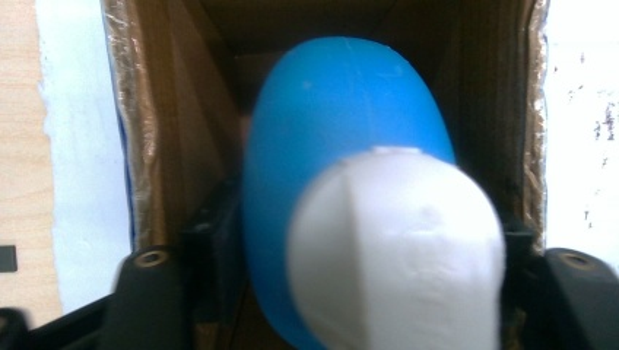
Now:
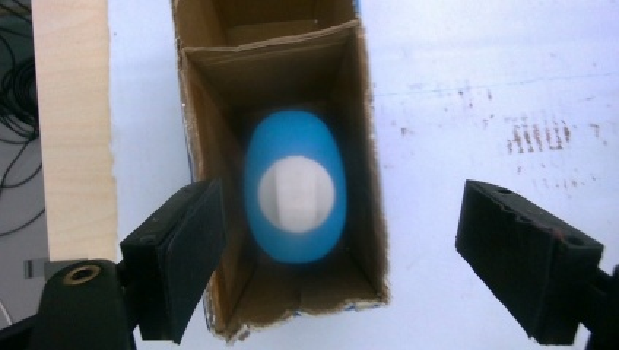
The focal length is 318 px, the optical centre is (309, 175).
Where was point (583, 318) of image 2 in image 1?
on the gripper
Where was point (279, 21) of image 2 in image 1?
out of view
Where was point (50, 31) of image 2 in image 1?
out of view
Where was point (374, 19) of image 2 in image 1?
out of view
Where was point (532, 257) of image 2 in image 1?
on the gripper
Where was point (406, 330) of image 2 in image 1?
out of view
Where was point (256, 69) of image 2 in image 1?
out of view
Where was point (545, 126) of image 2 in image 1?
out of view
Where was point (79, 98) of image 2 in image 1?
out of view
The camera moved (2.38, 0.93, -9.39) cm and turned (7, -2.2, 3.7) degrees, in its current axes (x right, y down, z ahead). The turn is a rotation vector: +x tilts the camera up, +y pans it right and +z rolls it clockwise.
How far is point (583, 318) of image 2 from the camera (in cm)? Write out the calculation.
In image 1: it moves with the camera, so can't triangulate
Depth ≈ 6.5 cm
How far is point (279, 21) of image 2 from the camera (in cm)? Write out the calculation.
In image 1: out of view, so can't triangulate
Depth ≈ 33.2 cm
